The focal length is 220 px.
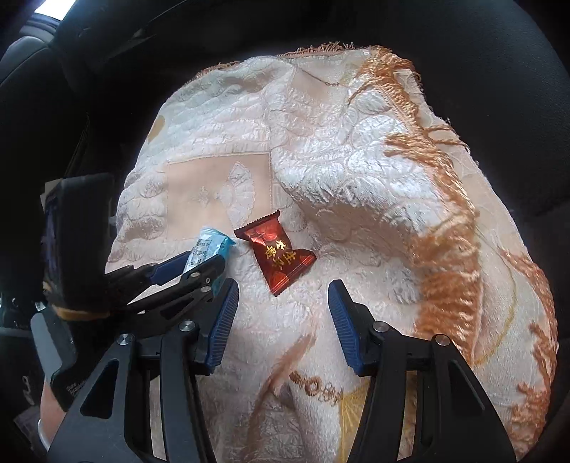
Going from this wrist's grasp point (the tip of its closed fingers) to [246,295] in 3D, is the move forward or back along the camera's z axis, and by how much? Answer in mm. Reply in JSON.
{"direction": "forward", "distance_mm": 66}

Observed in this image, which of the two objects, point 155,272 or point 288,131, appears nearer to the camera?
point 155,272

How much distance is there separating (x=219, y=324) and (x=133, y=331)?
0.172ft

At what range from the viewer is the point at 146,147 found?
30.9 centimetres

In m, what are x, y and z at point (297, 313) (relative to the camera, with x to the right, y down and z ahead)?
(0.012, 0.065, 0.167)

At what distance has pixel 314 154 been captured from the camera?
7.72 inches

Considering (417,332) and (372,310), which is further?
(372,310)

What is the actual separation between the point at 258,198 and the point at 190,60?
1.299 feet

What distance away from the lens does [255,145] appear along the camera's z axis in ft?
0.825

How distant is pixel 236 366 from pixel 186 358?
114 mm

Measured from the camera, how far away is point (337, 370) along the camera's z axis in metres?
0.099

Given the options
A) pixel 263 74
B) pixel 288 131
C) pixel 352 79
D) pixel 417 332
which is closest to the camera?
pixel 417 332

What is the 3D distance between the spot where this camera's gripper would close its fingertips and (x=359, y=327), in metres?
0.059

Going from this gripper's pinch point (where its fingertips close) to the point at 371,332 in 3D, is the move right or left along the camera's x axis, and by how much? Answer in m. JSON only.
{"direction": "right", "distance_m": 0.033}

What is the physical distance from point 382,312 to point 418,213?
6.5cm

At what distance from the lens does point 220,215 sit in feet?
0.801

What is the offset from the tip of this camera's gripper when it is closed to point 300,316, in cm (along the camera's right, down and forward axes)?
(1.3, 3.0, 3.5)

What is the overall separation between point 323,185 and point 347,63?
0.256 meters

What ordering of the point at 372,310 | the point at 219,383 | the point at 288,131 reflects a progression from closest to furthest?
the point at 372,310 → the point at 219,383 → the point at 288,131

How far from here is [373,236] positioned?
131 millimetres

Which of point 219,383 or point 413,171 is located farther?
point 219,383

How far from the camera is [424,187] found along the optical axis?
0.303 ft

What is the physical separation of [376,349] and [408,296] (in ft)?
0.185

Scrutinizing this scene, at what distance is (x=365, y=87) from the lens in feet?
0.511

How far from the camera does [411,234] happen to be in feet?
0.301

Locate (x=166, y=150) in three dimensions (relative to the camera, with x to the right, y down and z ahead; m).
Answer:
(-0.183, -0.129, 0.293)

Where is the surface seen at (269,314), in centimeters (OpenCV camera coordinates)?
(-1.1, 6.9, 17.7)
